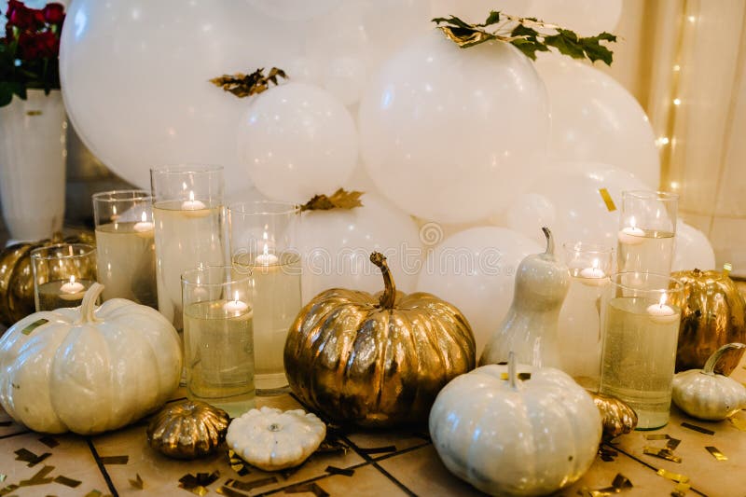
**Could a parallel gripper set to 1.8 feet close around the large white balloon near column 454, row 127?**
Yes.

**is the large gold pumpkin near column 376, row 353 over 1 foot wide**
No.

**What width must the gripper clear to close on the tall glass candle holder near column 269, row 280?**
0.3 feet.

